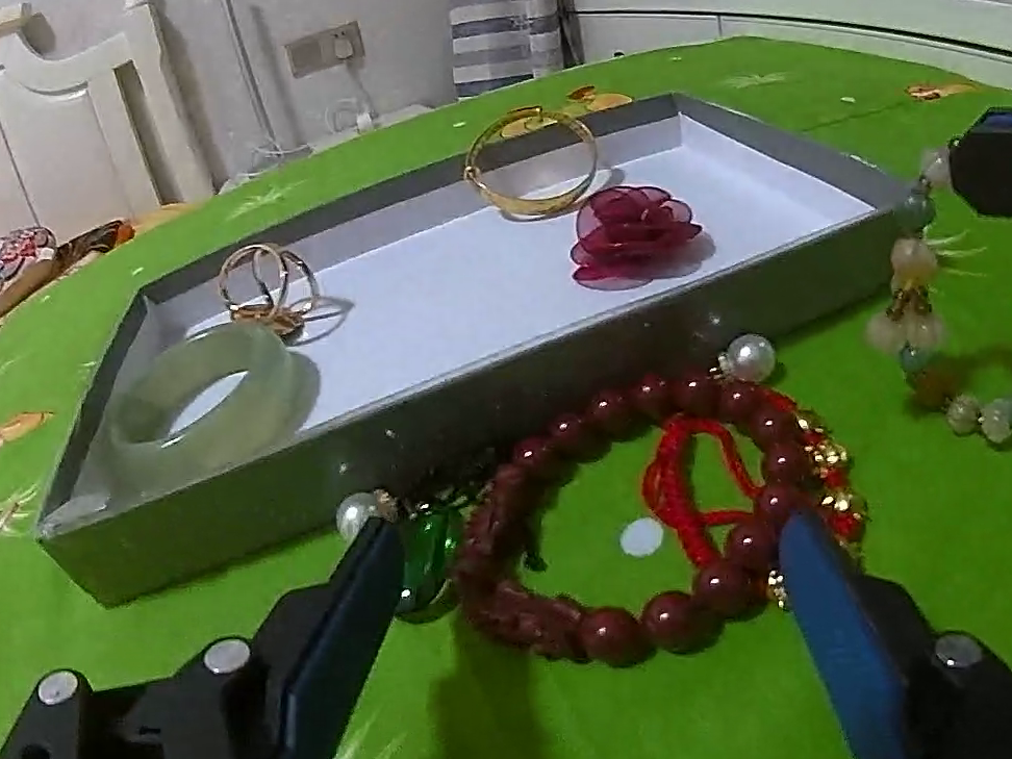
Could you tell me the width of the dark red fabric flower at column 632, row 231?
Answer:
approximately 44mm
What is the distance between the camera and the dark red fabric flower at column 632, row 231?
Answer:
approximately 216mm
